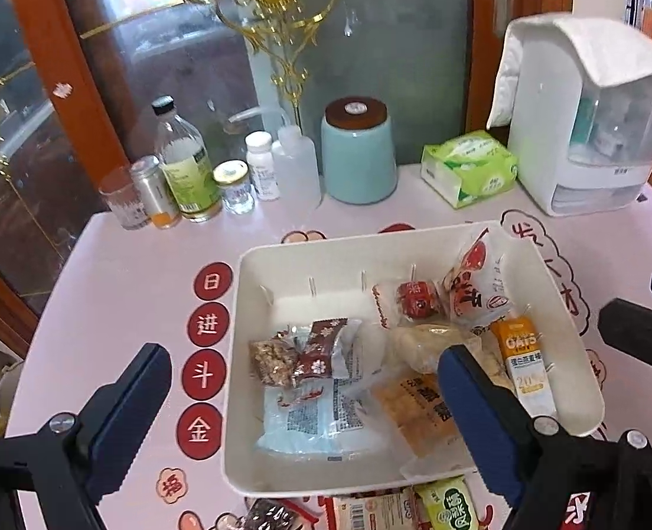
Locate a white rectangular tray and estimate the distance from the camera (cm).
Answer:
[566, 324], 28.9 cm

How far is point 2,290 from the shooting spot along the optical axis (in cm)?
80.1

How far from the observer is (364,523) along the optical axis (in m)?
0.257

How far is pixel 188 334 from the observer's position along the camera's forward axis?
418mm

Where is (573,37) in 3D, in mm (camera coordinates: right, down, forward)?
(293, -254, 283)

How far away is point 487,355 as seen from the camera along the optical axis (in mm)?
331

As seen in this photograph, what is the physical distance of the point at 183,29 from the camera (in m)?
0.413

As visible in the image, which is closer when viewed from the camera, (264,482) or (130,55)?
(264,482)

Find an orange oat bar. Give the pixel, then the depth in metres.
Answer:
(527,361), 0.319 metres

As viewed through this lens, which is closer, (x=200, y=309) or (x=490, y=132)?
(x=200, y=309)

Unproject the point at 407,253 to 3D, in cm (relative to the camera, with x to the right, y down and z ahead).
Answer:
(9.0, -1.2, 39.8)

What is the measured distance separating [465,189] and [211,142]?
40.5 cm

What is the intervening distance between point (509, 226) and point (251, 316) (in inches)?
15.11

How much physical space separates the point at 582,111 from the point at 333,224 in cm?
42.0

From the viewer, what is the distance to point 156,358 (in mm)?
96

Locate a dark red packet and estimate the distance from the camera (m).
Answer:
(323, 340), 0.346 m

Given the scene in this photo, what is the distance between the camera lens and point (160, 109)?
42.2 centimetres

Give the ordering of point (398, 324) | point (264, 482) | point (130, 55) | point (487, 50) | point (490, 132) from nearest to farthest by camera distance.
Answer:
point (264, 482) → point (398, 324) → point (130, 55) → point (487, 50) → point (490, 132)

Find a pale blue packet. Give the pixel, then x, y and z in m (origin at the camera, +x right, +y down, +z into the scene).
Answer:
(320, 414), at (-0.003, 0.133, 0.304)

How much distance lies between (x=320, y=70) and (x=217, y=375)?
1.489 ft

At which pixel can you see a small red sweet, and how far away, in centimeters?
(418,296), 38.5 centimeters

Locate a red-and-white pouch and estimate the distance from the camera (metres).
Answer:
(471, 284), 0.332 metres

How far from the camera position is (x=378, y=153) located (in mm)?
484
